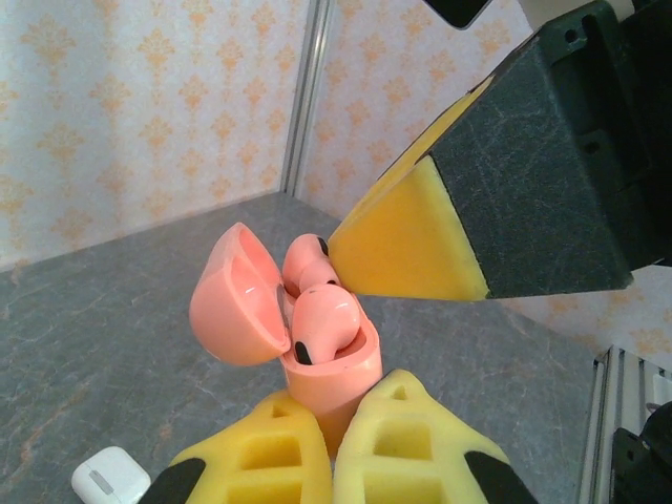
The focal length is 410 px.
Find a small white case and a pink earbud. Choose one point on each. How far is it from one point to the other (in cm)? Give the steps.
Small white case: at (110, 478), depth ≈ 33.7 cm
Pink earbud: at (326, 319), depth ≈ 8.3 cm
Offset across the image ≈ 24.9 cm
Depth offset = 33.7 - 8.3 = 25.4 cm
Total distance = √(offset across the image² + depth offset²) = √(24.9² + 25.4²) = 35.6 cm
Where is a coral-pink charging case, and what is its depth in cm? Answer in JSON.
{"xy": [236, 319], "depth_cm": 7.2}
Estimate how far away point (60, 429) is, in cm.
38.3
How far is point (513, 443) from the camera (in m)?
0.482
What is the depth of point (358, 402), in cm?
8.0
